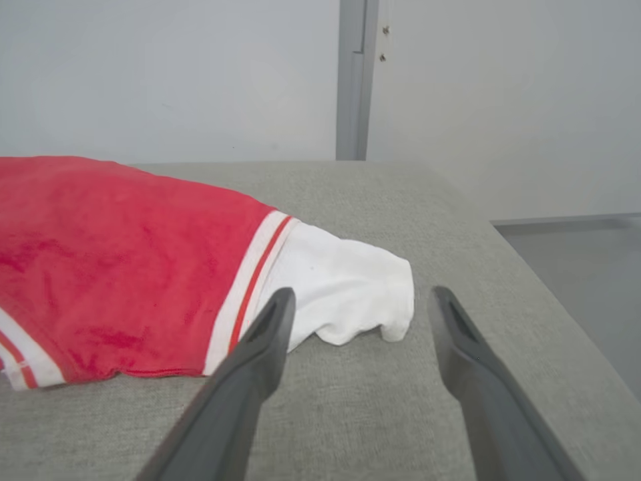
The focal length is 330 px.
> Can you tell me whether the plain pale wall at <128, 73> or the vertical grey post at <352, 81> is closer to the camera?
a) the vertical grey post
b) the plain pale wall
b
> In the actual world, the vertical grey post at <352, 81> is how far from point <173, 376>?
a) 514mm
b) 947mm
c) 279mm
a
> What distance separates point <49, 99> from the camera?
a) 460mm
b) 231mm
a
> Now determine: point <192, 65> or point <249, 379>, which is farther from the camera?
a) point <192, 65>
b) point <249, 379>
a
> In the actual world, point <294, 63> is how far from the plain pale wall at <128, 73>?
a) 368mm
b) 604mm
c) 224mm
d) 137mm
c
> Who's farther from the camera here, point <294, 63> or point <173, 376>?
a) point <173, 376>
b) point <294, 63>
b
